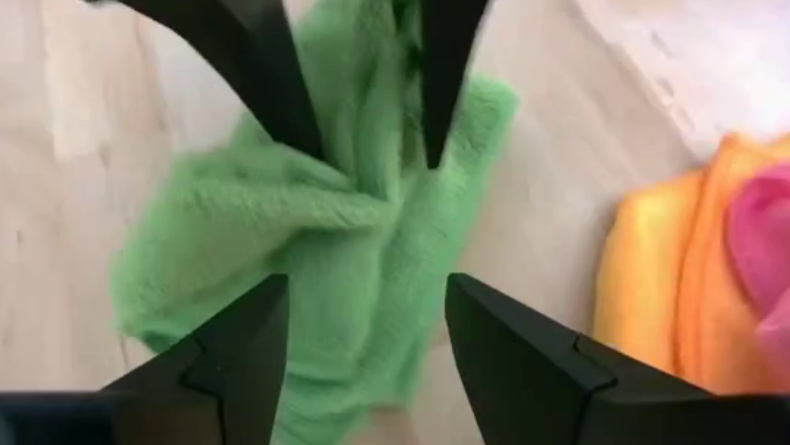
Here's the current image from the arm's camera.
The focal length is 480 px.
**Gripper needs clearance from the pink towel @ (764, 223). Right or left?**
left

**Is the orange towel @ (676, 318) farther from the gripper's fingertips than 20 cm, taking the shortest straight path?**
no

**In the image, going from the pink towel @ (764, 223) to the orange towel @ (676, 318), is the direction up or down?**
down

